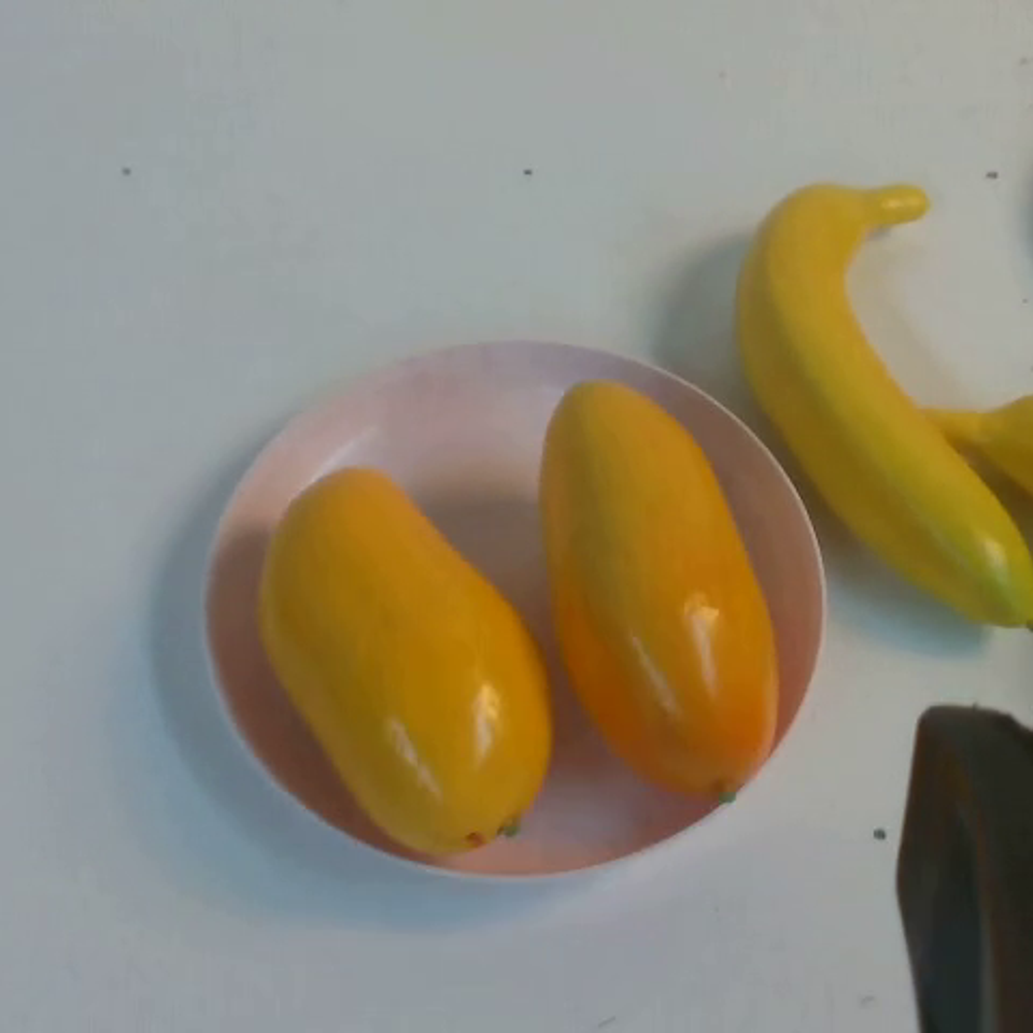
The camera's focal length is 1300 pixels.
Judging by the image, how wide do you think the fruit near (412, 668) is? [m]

About 0.061 m

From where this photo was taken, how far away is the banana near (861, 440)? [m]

About 0.395 m

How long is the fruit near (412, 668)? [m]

About 0.110 m

